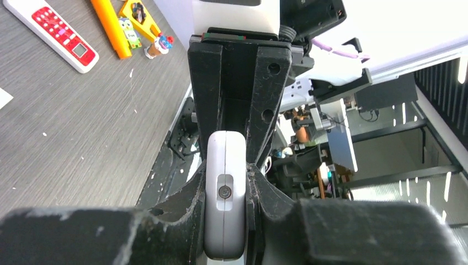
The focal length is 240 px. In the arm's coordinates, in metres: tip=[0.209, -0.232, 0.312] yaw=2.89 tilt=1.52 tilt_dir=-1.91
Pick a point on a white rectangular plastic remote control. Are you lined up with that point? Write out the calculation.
White rectangular plastic remote control: at (33, 11)
Going straight down, the gripper lands: left of the image
Offset right in the image ≈ -0.097 m (measured parallel to the ground, though from here the point appears right of the landing spot)
Offset up in the image ≈ 0.283 m
Image right, in the arm's axes = (cos(yaw), sin(yaw)) = (cos(2.89), sin(2.89)) = (-0.969, 0.249)
Image up, in the arm's axes = (-sin(yaw), cos(yaw)) = (-0.249, -0.969)
Move = offset right × image right + offset up × image up = -0.097 × (-0.969, 0.249) + 0.283 × (-0.249, -0.969) = (0.024, -0.298) m
Target = tip + move = (0.209, -0.232) + (0.024, -0.298) = (0.233, -0.530) m
Length of the move = √(0.024² + (-0.298)²) = 0.299 m
Lined up (within 0.02 m)? 0.299 ≥ 0.02, so no
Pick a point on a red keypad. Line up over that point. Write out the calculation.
Red keypad: at (46, 17)
Going straight down, the gripper lands: left of the image
Offset right in the image ≈ -0.082 m (measured parallel to the ground, though from here the point appears right of the landing spot)
Offset up in the image ≈ 0.288 m
Image right, in the arm's axes = (cos(yaw), sin(yaw)) = (cos(2.89), sin(2.89)) = (-0.969, 0.249)
Image up, in the arm's axes = (-sin(yaw), cos(yaw)) = (-0.249, -0.969)
Move = offset right × image right + offset up × image up = -0.082 × (-0.969, 0.249) + 0.288 × (-0.249, -0.969) = (0.008, -0.299) m
Target = tip + move = (0.209, -0.232) + (0.008, -0.299) = (0.217, -0.531) m
Length of the move = √(0.008² + (-0.299)²) = 0.299 m
Already lined up (within 0.02 m)? 0.299 ≥ 0.02, so no
